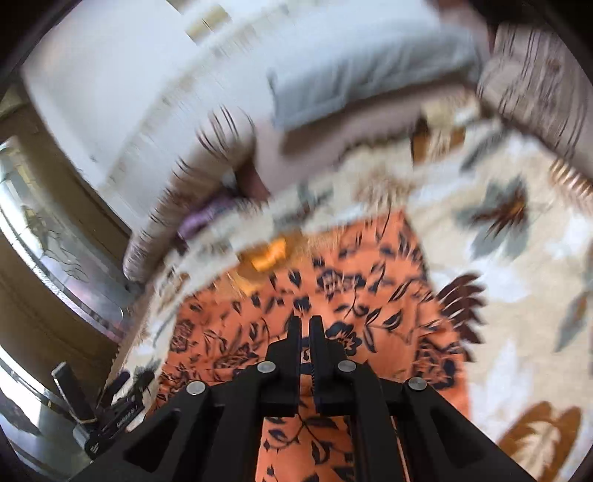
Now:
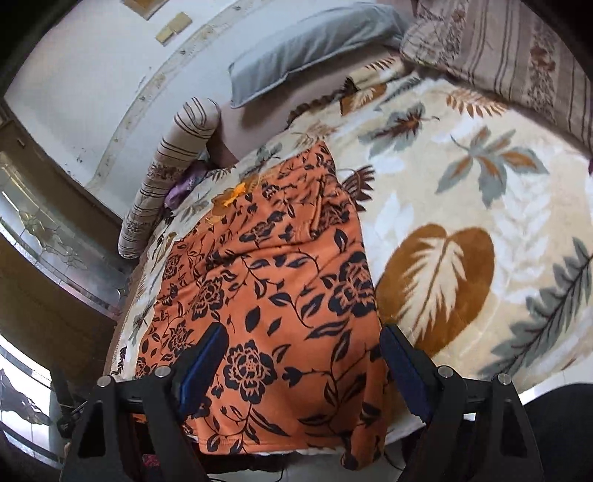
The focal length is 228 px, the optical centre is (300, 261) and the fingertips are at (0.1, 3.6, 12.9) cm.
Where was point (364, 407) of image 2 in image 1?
out of view
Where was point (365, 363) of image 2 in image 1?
out of view
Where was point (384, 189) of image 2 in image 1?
[499, 330]
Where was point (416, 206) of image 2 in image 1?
[535, 370]
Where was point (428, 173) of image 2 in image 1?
[547, 312]
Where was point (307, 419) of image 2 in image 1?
out of view
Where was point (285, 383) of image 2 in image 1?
out of view
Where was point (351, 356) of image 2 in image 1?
out of view
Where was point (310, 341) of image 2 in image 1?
out of view
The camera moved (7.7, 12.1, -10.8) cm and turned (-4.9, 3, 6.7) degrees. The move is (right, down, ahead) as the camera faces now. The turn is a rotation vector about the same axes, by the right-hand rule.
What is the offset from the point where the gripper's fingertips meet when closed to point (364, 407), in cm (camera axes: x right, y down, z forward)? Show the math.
In image 1: out of view, so can't triangulate
Depth ~ 13.6 cm
Right of the camera ~ 4.6 cm
Down from the camera ~ 10.6 cm
From the fingertips = (right, down, depth) - fingertips = (4.6, 10.6, 13.6) - (0.1, 3.6, 12.9) = (4.5, 7.0, 0.7) cm
Between the fingers? no
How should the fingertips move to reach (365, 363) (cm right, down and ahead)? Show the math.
In image 1: out of view, so can't triangulate
Depth ~ 15.8 cm
Right of the camera ~ 5.0 cm
Down from the camera ~ 7.8 cm
From the fingertips = (right, down, depth) - fingertips = (5.0, 7.8, 15.8) - (0.1, 3.6, 12.9) = (4.9, 4.2, 2.9) cm
Between the fingers? no
